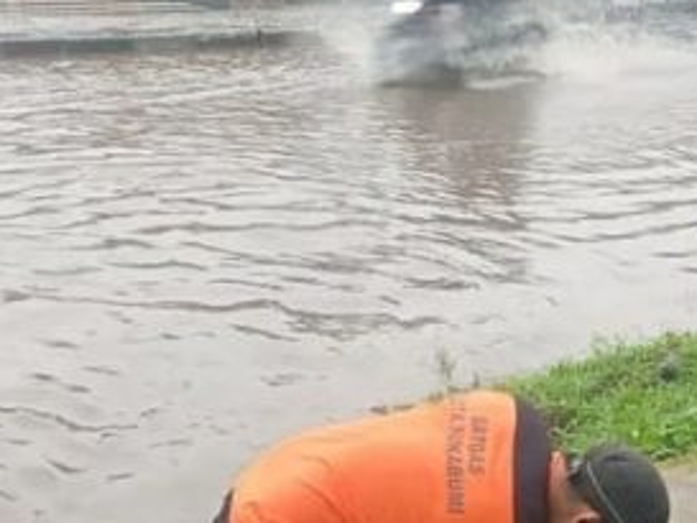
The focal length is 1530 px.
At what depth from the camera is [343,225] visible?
9.05 metres

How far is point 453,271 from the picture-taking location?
8.22 m

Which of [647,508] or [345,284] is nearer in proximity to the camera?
[647,508]

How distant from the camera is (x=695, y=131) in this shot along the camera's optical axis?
12610 mm

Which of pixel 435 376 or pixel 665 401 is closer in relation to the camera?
pixel 665 401

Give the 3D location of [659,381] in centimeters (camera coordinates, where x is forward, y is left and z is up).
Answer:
(582, -119, -46)

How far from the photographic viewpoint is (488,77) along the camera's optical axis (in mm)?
14977

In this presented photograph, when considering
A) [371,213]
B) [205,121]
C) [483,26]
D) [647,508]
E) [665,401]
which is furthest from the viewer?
[483,26]

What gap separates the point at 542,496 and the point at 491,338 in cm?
464

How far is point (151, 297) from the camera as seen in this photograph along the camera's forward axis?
7606 mm

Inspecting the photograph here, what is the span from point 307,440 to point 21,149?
8422 millimetres

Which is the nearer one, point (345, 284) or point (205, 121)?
point (345, 284)

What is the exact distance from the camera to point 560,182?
34.4ft

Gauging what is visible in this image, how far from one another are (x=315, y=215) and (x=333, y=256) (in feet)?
2.97

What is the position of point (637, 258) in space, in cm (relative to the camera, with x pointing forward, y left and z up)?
(865, -163, 1)

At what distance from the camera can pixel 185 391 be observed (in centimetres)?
637

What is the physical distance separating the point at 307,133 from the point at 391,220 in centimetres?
275

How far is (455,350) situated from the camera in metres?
6.95

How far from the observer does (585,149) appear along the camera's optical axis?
1166 cm

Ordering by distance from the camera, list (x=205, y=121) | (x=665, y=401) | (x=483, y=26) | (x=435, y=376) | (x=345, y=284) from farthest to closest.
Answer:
(x=483, y=26)
(x=205, y=121)
(x=345, y=284)
(x=435, y=376)
(x=665, y=401)

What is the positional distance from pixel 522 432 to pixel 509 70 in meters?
13.1

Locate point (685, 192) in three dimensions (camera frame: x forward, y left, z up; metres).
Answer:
(10.32, -2.27, 0.46)

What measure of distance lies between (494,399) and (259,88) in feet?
37.8
